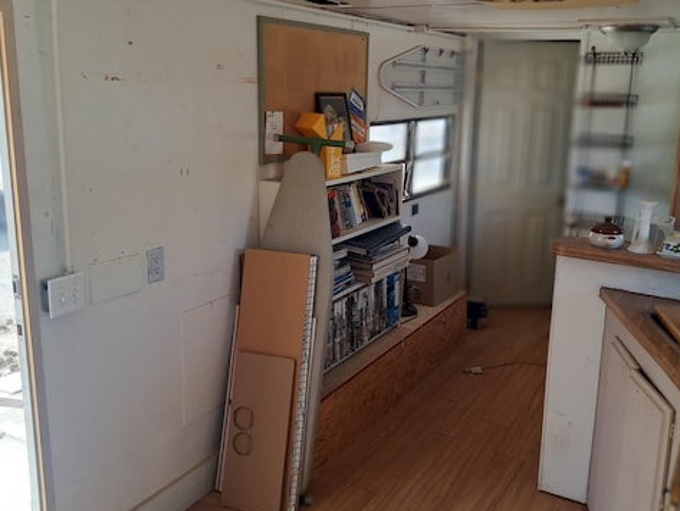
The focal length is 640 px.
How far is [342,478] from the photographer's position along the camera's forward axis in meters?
2.92

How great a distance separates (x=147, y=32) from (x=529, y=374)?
2.92m

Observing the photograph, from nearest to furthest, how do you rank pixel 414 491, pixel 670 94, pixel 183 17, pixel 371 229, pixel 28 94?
pixel 28 94, pixel 183 17, pixel 414 491, pixel 371 229, pixel 670 94

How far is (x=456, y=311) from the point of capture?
4290 millimetres

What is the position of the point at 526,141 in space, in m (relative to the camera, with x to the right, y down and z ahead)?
(1.42, -0.87, 4.80)

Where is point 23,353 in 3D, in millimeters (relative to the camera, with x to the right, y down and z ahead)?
(-967, 298, 2052)

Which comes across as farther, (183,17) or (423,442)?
(423,442)

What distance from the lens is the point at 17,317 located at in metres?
2.03

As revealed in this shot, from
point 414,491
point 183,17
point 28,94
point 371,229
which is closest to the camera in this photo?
point 28,94

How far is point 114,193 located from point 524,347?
3.05 metres

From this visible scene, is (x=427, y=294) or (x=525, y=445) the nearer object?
(x=525, y=445)

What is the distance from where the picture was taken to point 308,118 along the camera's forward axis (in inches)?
115

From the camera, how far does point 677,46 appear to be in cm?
405

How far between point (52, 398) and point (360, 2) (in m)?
2.03

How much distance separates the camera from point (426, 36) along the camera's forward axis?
4.24m

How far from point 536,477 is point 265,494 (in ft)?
3.96

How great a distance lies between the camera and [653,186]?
4.26 m

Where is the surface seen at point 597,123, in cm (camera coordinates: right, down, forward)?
(180, -93, 437)

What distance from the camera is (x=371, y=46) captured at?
11.9 feet

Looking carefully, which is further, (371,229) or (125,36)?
(371,229)

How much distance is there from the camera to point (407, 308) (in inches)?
158

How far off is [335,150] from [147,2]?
1053 mm

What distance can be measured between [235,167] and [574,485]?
77.0 inches
